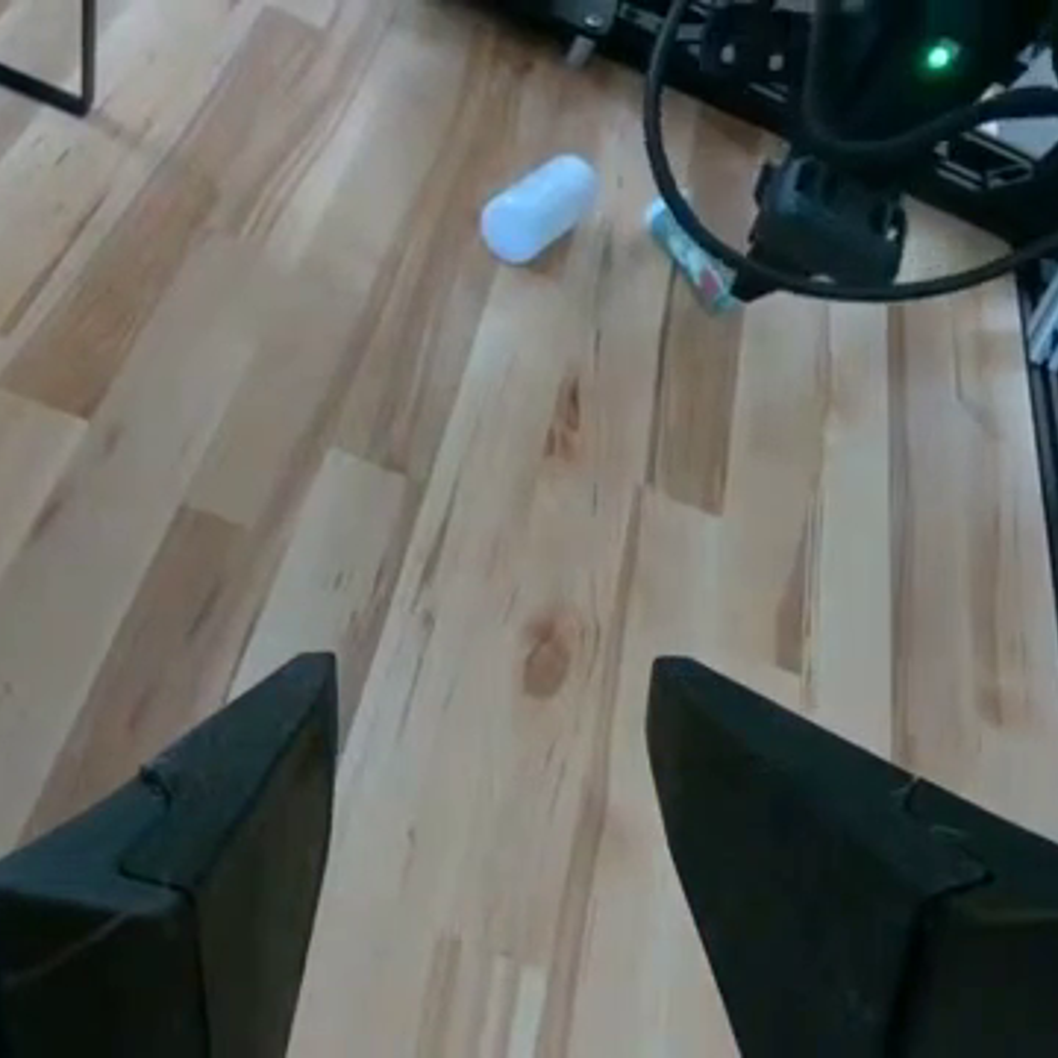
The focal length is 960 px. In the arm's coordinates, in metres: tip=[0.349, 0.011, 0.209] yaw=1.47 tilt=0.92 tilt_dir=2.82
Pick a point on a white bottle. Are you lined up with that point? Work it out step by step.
White bottle: pixel (530, 216)
Where the gripper would land if lowered straight down: (263, 956)
Error right in the image ≈ 0.096 m
Error up in the image ≈ 0.326 m
Image right, in the arm's axes = (cos(yaw), sin(yaw)) = (cos(1.47), sin(1.47)) = (0.101, 0.995)
Image up, in the arm's axes = (-sin(yaw), cos(yaw)) = (-0.995, 0.101)
Move = error right × image right + error up × image up = 0.096 × (0.101, 0.995) + 0.326 × (-0.995, 0.101) = (-0.315, 0.128) m
Goal = tip + move = (0.349, 0.011) + (-0.315, 0.128) = (0.034, 0.139) m
Distance to move = √((-0.315)² + 0.128²) = 0.340 m
Lined up (within 0.02 m)? 0.340 ≥ 0.02, so no
